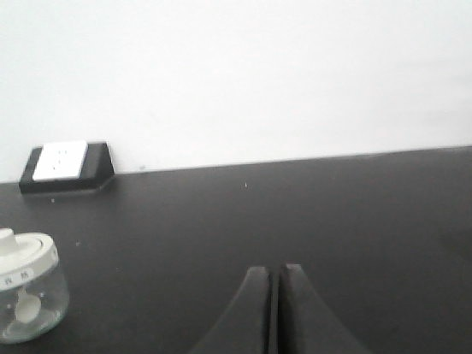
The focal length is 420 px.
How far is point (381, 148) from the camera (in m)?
0.859
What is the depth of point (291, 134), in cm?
84.8
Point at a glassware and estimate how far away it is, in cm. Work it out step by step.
Position in the image: (26, 286)
Endpoints: (34, 233), (34, 338)
Size in pixels = 338 - 233 = 105 px
Actual size ≈ 10.2 cm
Depth = focal length * actual size / size in pixels = 420 * 10.2 / 105 = 40.8 cm
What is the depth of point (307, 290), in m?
0.104
